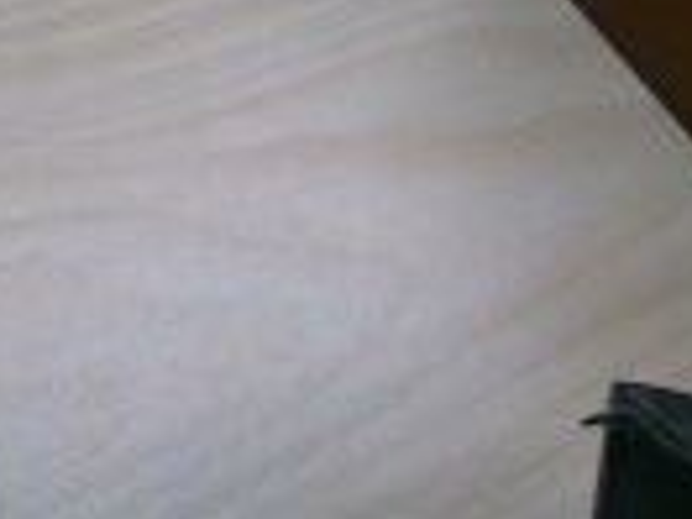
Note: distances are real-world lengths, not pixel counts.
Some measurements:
Let me check the distance from pixel [91, 369] to pixel [338, 453]. Tell me briefly.
Answer:
About 29 millimeters, straight-line.
Let me check the distance from pixel [170, 180] to pixel [269, 65]. Tell me briefly.
Answer:
About 24 millimeters, straight-line.
Let me check the distance from pixel [39, 479] to pixel [222, 317]. Tell me briefly.
Answer:
About 29 millimeters, straight-line.
If I'm looking through this camera, how far away is pixel [170, 180]? Tell me briefly.
Answer:
Roughly 141 millimeters.
I need to know if pixel [91, 369] is closer than 60 millimeters to the camera.
Answer:
No
Which sits in front relative to the camera, pixel [269, 65] or pixel [364, 448]? Tell me briefly.
Answer:
Pixel [364, 448].
